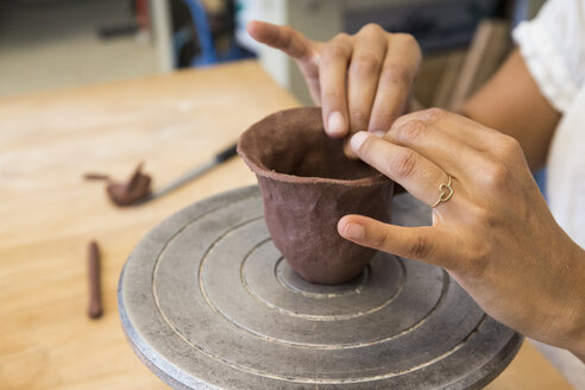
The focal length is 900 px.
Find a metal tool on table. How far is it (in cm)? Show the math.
Pixel: (190, 175)
Endpoints: (134, 205), (237, 146)
Size in pixels = √((237 − 134)² + (205 − 146)²) = 119 px
Actual size ≈ 10.0 cm
Depth = focal length × actual size ÷ size in pixels = 900 × 10.0 ÷ 119 = 75.6 cm
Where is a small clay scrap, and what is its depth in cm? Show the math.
Pixel: (94, 282)
Endpoints: (93, 241), (94, 319)
Size in pixels = √((94 − 93)² + (319 − 241)²) = 78 px
Actual size ≈ 5.3 cm
Depth = focal length × actual size ÷ size in pixels = 900 × 5.3 ÷ 78 = 61.2 cm
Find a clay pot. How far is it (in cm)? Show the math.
Pixel: (313, 193)
Endpoints: (275, 113), (352, 278)
Size in pixels = √((352 − 275)² + (278 − 113)²) = 182 px
Actual size ≈ 10.4 cm
Depth = focal length × actual size ÷ size in pixels = 900 × 10.4 ÷ 182 = 51.4 cm
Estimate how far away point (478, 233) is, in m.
0.457
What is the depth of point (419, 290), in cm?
52.1
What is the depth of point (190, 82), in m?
0.946
